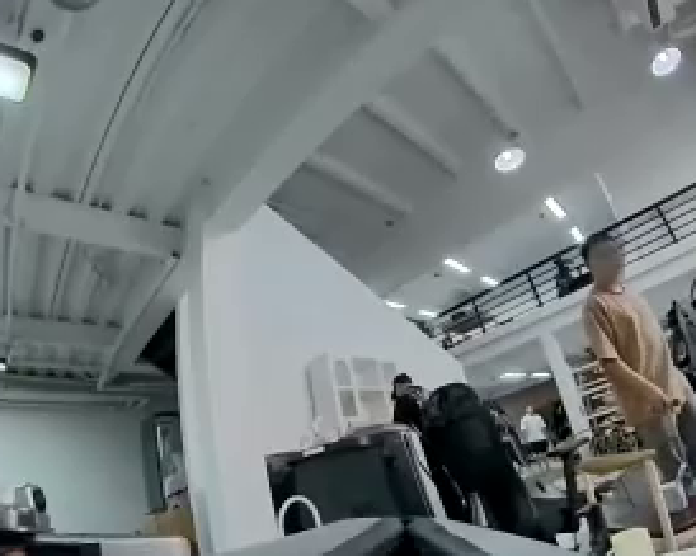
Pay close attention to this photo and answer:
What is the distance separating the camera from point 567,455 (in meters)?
1.339

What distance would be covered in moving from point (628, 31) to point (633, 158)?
2.081 m

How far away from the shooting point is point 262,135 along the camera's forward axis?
184.9 cm

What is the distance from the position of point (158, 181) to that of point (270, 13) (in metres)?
1.165

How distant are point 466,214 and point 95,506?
289.23 inches

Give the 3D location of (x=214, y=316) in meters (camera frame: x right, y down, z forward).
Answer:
(-0.679, 0.183, 1.930)

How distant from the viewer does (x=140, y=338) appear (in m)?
3.305

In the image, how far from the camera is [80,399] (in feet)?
12.651

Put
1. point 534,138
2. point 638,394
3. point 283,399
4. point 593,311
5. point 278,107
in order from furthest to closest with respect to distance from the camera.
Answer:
point 534,138, point 283,399, point 278,107, point 593,311, point 638,394

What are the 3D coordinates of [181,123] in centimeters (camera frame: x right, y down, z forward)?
(-85.8, -79.8, 190.6)

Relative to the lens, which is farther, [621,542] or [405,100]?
[405,100]

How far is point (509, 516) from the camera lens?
128.5cm

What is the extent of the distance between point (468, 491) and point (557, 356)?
5.075 meters

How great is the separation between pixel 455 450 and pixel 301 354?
206.9 centimetres

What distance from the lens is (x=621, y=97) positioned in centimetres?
543.3

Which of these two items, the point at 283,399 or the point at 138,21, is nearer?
the point at 138,21

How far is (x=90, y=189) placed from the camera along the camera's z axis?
6.845 feet

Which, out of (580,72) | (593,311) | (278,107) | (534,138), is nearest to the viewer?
(593,311)

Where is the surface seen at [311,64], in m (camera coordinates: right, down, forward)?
(-0.182, -0.960, 1.665)

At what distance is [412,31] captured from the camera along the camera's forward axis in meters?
1.399

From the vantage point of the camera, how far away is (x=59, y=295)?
2889 millimetres

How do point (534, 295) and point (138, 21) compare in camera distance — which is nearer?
point (138, 21)

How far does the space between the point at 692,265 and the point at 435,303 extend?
4990mm
